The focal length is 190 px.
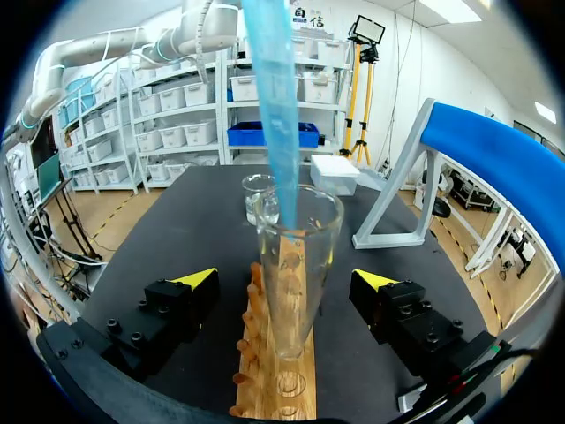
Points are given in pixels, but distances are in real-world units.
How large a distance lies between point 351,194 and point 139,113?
2612 mm

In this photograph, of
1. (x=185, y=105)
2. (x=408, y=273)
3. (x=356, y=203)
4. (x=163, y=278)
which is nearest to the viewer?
(x=163, y=278)

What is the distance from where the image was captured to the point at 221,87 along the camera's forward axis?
1.372 meters

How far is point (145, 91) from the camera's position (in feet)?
5.122

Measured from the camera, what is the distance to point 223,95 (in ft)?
4.647

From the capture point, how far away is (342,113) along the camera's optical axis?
1.893 m

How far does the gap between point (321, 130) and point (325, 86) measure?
0.777m

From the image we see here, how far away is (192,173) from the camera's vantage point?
0.566 meters

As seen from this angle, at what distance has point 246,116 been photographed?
6.595ft

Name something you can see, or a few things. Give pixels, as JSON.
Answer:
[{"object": "clear test tube", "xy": [296, 266]}, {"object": "wooden rack", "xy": [274, 381]}]

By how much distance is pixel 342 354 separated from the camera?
15.8cm

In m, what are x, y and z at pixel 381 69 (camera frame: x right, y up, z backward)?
(1.181, 1.694, -1.614)

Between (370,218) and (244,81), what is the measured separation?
5.112 feet

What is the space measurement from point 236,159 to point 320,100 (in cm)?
108.0

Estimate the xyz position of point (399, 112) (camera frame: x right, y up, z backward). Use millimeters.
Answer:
(1510, 1250, -1924)

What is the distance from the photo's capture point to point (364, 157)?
7.186 feet

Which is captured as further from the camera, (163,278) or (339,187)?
(339,187)

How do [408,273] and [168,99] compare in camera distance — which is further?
[168,99]
